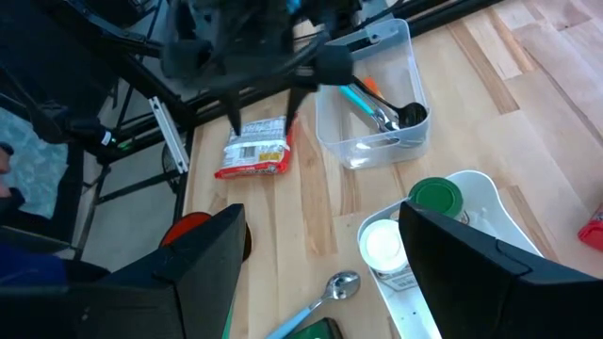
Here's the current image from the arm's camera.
(1) Say someone nudges the green-lidded jar @ (436,194) straight away from the middle of the picture. Would it slide left or right?
Solution: right
(2) In image coordinates where y increases downward, which object has the smaller y value: the green-lidded jar @ (436,194) or the white-lidded jar @ (382,245)?
Solution: the green-lidded jar
(3) If you swept your eyes down from the top edge of the picture, which of the green-lidded jar @ (436,194) or the white-lidded jar @ (382,245) would you come to first?
Solution: the green-lidded jar
(4) When adding a border on one side to centre the green-lidded jar @ (436,194), which side gets the border, right or left?
Solution: right
